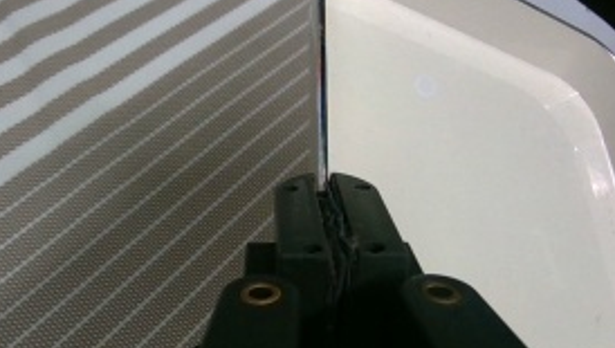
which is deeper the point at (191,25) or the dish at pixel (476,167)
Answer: The point at (191,25)
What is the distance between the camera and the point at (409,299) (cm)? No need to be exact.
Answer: Around 7 cm
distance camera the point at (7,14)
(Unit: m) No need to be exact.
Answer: Around 0.26 m
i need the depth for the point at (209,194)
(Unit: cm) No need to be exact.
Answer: Around 25 cm
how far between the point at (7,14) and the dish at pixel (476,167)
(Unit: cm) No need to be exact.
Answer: Around 25 cm
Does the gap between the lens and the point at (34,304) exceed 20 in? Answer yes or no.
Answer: No
